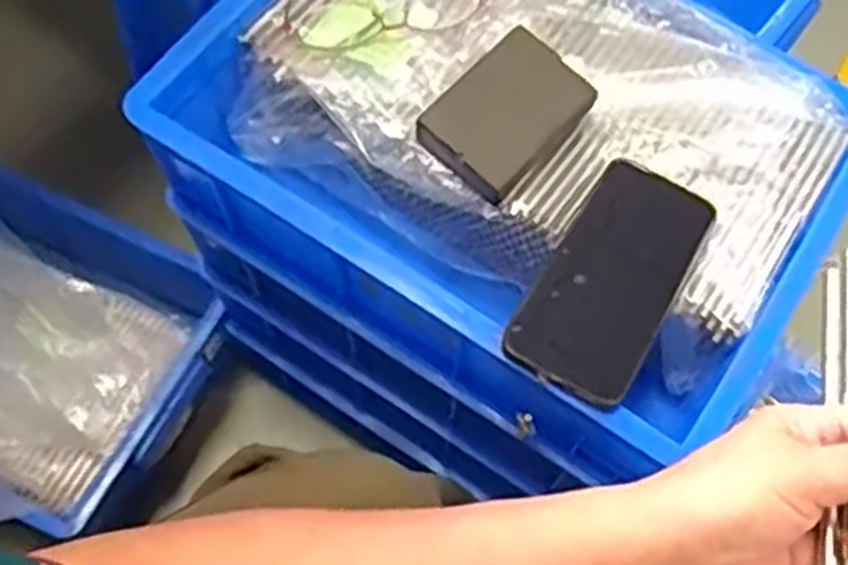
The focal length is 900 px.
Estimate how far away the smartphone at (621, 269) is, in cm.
54.0
